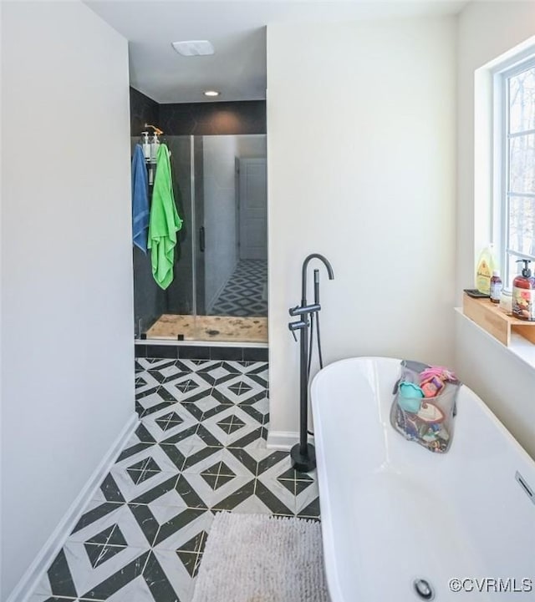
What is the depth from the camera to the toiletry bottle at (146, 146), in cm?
384.3
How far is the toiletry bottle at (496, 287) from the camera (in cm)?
205.7
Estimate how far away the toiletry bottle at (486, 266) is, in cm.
215.8
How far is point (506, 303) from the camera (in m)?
1.976
